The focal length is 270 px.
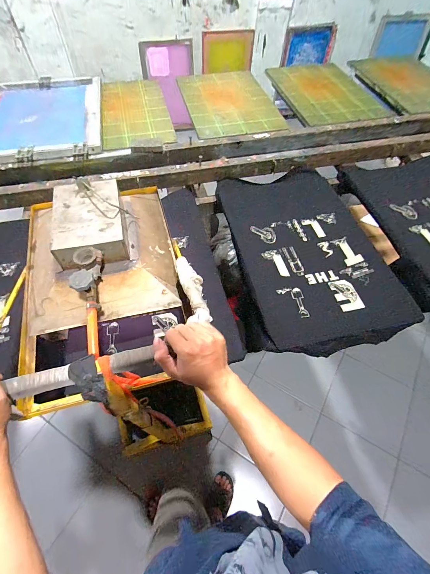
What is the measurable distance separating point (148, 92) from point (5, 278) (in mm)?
1152

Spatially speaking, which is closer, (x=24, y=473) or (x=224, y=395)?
(x=224, y=395)

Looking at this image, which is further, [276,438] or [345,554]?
[276,438]

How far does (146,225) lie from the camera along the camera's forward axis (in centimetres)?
71.3

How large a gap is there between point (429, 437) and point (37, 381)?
186.1cm

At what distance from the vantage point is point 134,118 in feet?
4.05

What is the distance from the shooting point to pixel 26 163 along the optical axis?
0.95 metres

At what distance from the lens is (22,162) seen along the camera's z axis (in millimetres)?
947

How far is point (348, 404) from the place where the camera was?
158.7cm

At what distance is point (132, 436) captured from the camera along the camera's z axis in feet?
3.94

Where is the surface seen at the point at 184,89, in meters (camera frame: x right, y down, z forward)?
(-0.148, -0.916, 1.347)

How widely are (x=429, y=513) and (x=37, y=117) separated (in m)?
2.64

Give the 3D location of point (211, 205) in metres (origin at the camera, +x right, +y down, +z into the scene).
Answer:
(-0.016, -0.291, 1.015)

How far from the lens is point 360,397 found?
1583mm

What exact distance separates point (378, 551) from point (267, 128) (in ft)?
4.35

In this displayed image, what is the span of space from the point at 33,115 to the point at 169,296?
1124 mm

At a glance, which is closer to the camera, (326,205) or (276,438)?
(276,438)

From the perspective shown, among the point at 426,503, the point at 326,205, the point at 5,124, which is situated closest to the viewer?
the point at 326,205

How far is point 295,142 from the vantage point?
1.10 m

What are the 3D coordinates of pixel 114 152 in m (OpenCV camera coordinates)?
(-0.364, -0.475, 0.994)

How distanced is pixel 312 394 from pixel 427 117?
1535 mm

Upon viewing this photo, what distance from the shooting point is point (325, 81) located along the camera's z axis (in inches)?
54.61

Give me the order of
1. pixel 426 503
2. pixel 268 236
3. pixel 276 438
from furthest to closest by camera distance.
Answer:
1. pixel 426 503
2. pixel 268 236
3. pixel 276 438
